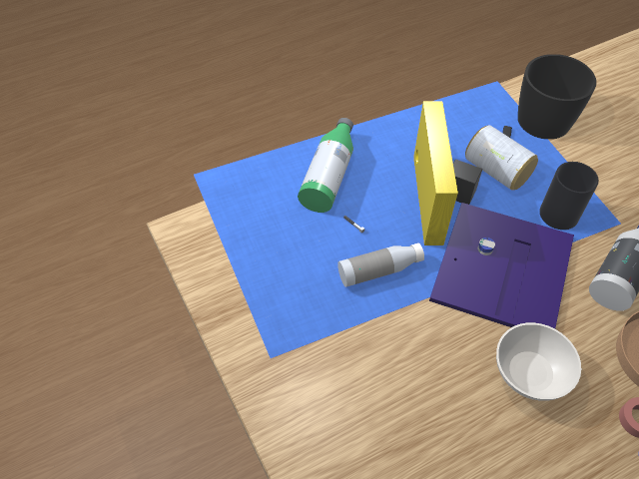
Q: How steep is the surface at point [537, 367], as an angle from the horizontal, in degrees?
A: About 0°
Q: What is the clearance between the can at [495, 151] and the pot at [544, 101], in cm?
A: About 7.8 centimetres
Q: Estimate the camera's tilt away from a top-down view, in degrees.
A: About 36°
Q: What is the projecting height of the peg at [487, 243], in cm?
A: About 1.6 centimetres
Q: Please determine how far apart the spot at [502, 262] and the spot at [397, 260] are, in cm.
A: About 17.9 centimetres
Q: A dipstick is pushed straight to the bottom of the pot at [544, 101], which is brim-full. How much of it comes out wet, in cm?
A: About 10.4 centimetres
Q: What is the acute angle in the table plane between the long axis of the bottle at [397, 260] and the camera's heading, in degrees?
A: About 71°
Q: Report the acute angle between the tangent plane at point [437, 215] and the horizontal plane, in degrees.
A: About 90°
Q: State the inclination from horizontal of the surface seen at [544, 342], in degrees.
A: About 54°
